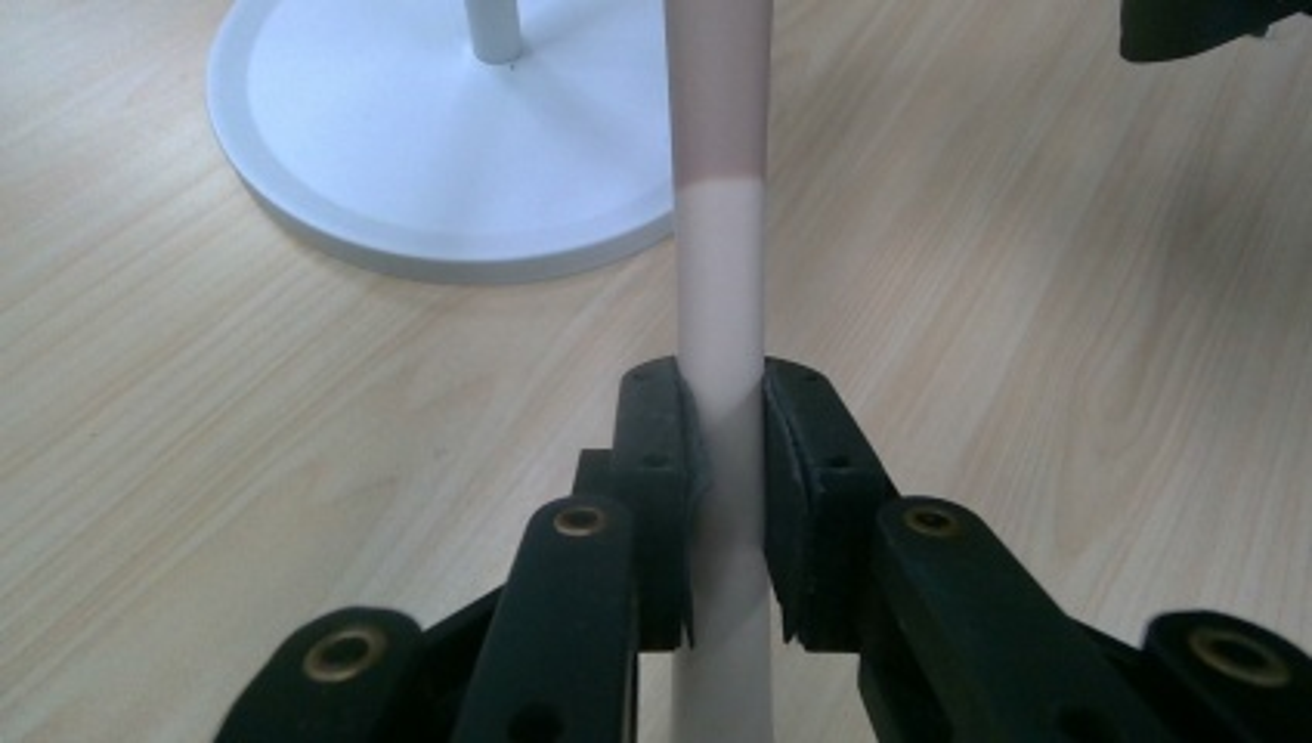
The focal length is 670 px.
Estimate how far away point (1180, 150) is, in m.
0.272
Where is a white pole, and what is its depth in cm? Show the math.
Location: (716, 379)
Edge pixels: (683, 371), (764, 371)
Apparent size = 764 - 683 = 81 px
Real size ≈ 1.1 cm
Depth = focal length * real size / apparent size = 670 * 1.1 / 81 = 9.1 cm
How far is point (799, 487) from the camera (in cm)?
7.7
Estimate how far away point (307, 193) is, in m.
0.220
